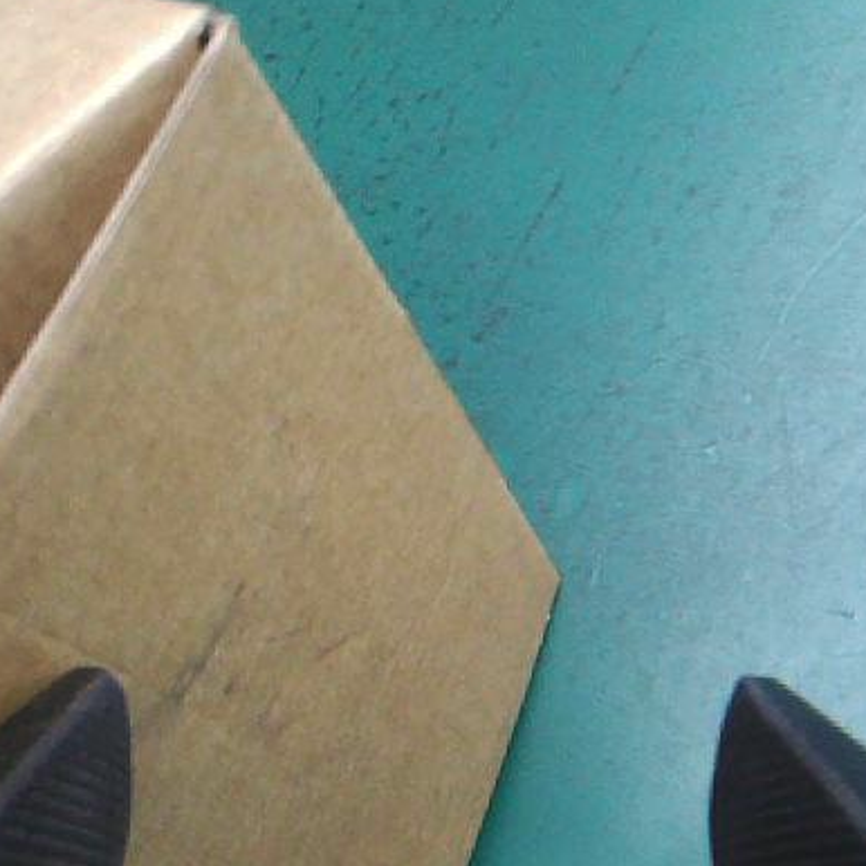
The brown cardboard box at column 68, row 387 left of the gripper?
yep

